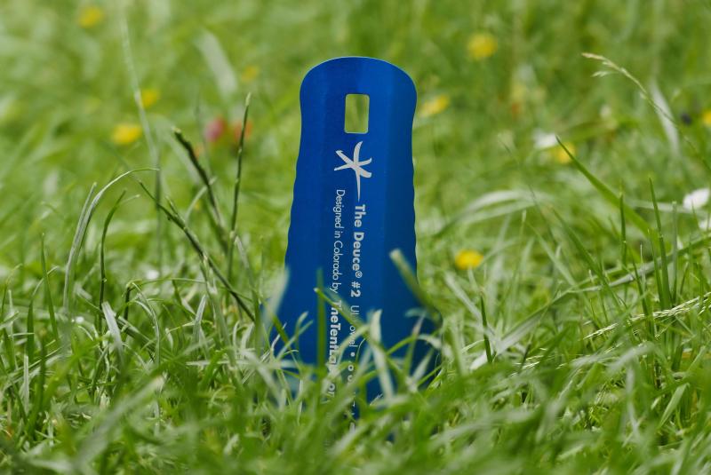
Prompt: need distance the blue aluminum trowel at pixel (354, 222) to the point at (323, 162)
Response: 0.027 m

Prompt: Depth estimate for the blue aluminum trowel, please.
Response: 0.519 m

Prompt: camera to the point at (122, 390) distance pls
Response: 0.496 m

